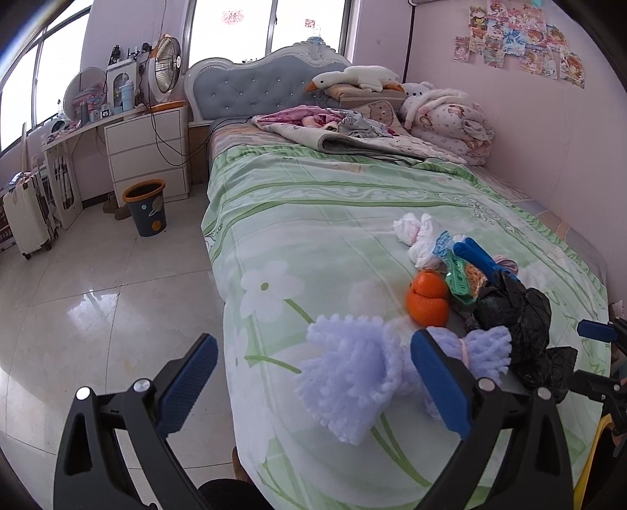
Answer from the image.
Q: The spot at (301, 268) to the spot at (263, 337), how far? I need it in centimetres. Roughly is fine.
A: 8
Q: Which would the camera see as farther away: the spot at (267, 408) or the spot at (301, 268)?
A: spot at (301, 268)
Q: Range to the spot at (131, 415)? I need it in centimetres. Roughly is fine.
A: 5
Q: Is the spot at (190, 110) or is the spot at (263, 337) the farther one from the camera?
A: spot at (190, 110)
Q: Compare the depth of the spot at (359, 145) and the spot at (380, 450); which is closer to the camera?
A: spot at (380, 450)
Q: Estimate the real-world distance between the spot at (267, 408) and the spot at (131, 415). I need it in centimetres. Roughly is fine.
A: 12
